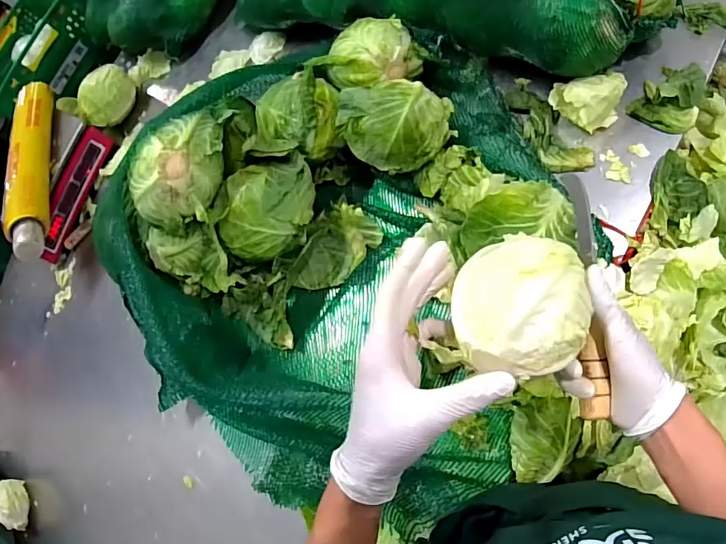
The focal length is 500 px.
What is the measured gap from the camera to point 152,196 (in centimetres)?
59.0

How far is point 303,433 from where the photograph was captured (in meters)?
0.542

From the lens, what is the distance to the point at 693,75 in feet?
1.845

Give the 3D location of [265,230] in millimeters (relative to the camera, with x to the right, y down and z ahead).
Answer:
(-127, -55, 641)

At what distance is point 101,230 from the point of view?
738 mm

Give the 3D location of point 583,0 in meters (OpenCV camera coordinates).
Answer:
(0.238, -0.332, 0.488)

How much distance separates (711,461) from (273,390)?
42.0 cm

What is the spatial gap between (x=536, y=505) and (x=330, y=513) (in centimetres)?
21.0

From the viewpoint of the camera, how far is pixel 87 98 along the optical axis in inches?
36.81

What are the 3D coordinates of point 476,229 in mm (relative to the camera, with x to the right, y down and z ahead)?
(135, -52, 586)

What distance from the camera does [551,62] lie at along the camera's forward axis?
1.804ft

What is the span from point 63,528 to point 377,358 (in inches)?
37.69

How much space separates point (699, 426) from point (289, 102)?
613 millimetres

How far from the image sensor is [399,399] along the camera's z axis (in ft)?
1.008

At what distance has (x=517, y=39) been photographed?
574 mm

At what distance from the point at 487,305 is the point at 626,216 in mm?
365

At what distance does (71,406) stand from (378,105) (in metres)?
0.806

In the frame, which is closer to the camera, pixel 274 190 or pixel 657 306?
pixel 657 306

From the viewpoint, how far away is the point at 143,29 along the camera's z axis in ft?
3.076
